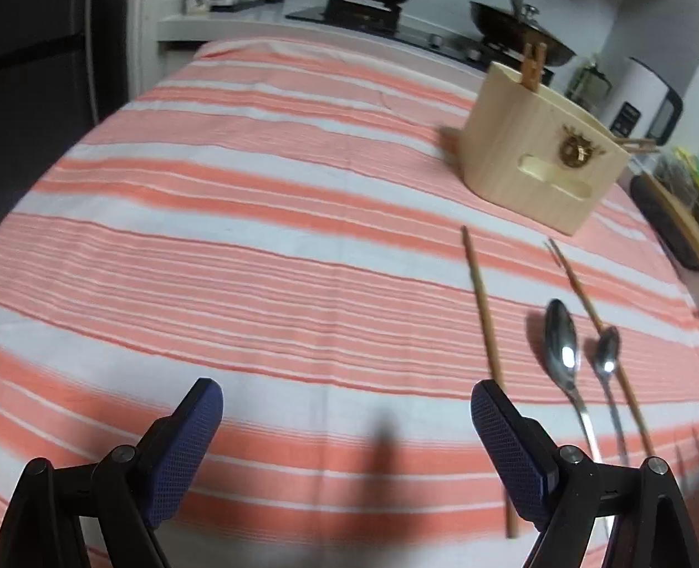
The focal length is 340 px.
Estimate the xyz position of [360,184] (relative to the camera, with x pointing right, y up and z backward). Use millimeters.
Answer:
(9, 83, -277)

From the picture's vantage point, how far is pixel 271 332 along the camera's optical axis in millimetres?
176

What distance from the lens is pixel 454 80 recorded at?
21.17 inches

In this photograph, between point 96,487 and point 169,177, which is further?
point 169,177

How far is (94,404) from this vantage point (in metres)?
0.124

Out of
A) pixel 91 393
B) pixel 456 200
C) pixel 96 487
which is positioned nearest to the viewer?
pixel 96 487

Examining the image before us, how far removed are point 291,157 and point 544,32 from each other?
0.747m

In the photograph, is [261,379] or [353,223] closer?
[261,379]

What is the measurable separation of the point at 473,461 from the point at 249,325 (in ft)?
0.456

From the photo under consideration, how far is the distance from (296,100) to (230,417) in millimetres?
360

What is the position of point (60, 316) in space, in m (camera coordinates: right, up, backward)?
(-0.165, -0.018, -0.143)

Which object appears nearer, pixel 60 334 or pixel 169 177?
pixel 60 334

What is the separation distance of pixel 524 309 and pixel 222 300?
0.208 m

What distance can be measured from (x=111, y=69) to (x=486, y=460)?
0.826m

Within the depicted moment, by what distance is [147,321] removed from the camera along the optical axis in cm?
16.0

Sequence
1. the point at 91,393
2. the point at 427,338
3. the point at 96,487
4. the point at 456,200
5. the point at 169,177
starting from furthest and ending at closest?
the point at 456,200 > the point at 169,177 > the point at 427,338 > the point at 91,393 > the point at 96,487

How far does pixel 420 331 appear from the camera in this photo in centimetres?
19.9

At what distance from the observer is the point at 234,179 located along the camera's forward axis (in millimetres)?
245

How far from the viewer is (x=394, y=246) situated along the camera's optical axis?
0.788ft

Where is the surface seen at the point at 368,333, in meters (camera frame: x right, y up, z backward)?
(0.011, -0.028, -0.190)

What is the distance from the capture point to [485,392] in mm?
103

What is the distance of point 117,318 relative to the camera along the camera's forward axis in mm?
155

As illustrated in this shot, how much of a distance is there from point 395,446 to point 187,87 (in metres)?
0.453
